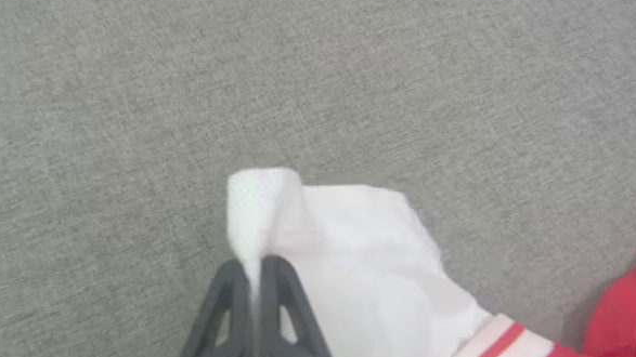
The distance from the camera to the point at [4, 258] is 15.5 cm.
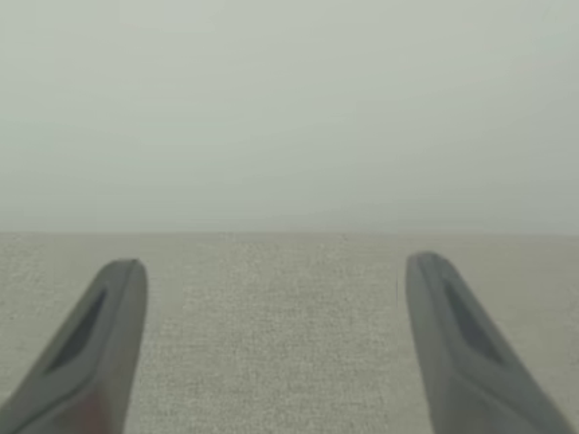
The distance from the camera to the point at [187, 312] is 38.4 cm.
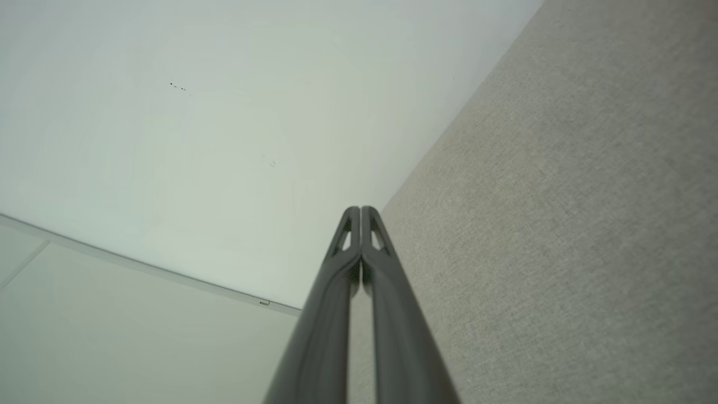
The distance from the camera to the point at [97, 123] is 56.0 cm.
